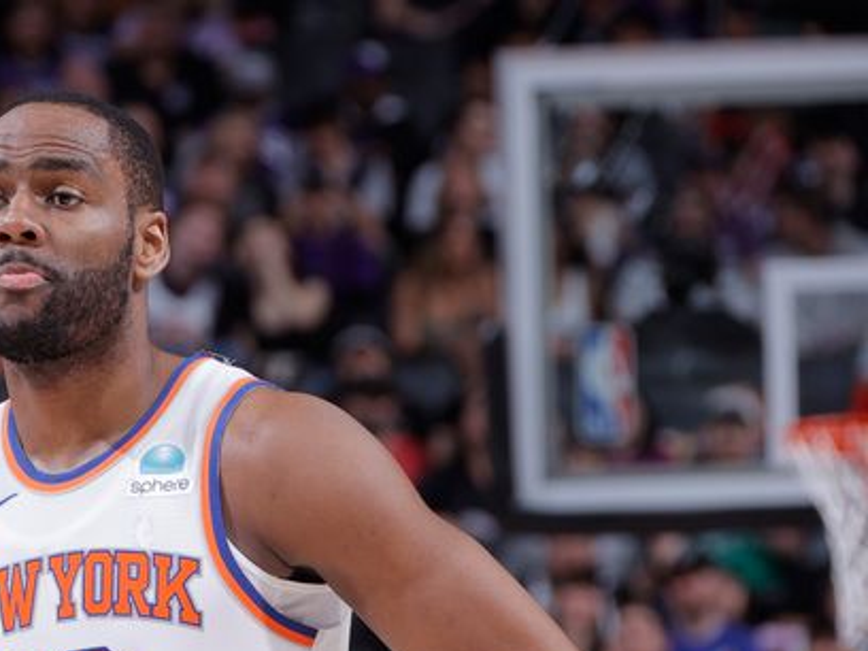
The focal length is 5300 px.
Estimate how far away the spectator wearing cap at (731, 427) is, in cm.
1707.8
